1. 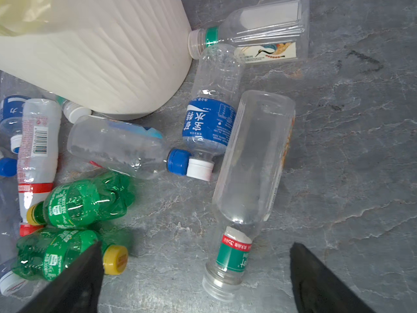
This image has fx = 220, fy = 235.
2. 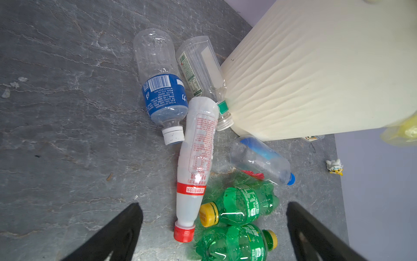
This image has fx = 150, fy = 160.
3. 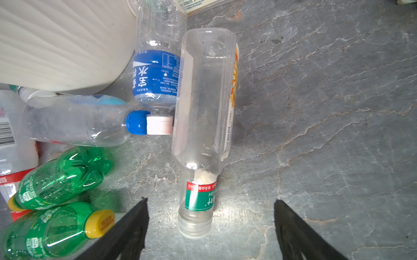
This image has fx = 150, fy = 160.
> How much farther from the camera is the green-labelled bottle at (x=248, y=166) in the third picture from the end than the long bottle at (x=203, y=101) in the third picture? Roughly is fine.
80 mm
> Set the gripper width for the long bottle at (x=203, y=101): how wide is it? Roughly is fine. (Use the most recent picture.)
60 mm
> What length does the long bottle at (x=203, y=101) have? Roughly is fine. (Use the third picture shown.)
205 mm
